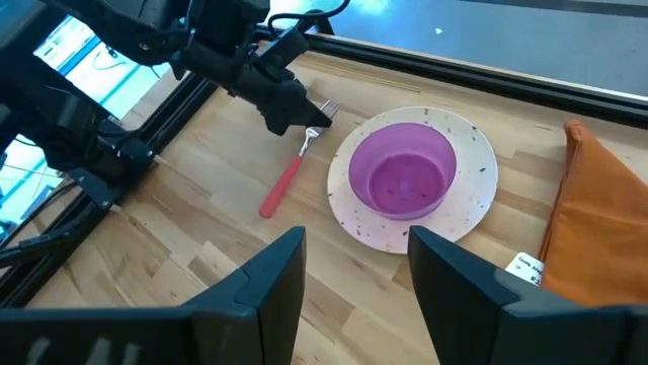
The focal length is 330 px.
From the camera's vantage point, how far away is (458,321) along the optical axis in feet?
0.243

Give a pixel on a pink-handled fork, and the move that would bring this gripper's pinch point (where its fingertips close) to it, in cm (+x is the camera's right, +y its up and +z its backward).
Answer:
(285, 185), offset (-7.4, 1.7, -37.6)

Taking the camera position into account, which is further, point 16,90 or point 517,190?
point 16,90

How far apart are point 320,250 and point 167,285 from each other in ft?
0.778

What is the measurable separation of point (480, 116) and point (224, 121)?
440 mm

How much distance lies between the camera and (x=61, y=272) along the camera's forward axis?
566 millimetres

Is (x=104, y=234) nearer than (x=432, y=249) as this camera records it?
No

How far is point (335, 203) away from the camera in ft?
1.417

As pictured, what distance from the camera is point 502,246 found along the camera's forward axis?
34.5 centimetres

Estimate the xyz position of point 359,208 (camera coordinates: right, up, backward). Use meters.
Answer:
(0.041, -0.031, -0.421)

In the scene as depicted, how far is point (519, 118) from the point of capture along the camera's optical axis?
1.357ft

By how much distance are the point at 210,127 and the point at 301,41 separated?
26.8 cm

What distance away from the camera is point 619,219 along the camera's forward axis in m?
0.310

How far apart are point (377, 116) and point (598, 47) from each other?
1614 mm

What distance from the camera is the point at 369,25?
7.167ft

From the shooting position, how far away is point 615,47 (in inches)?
57.33

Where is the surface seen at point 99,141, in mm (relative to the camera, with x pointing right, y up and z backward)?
(-366, 68, -522)

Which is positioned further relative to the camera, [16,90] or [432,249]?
[16,90]
